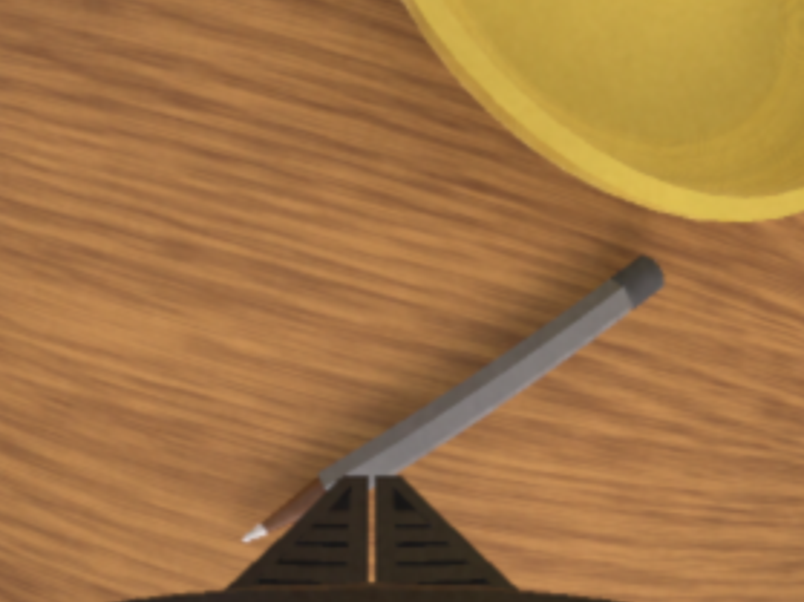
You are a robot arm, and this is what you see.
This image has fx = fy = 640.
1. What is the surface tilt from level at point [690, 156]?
~44°
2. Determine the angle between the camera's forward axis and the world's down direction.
~9°
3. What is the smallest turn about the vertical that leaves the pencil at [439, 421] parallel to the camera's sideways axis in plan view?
~32°
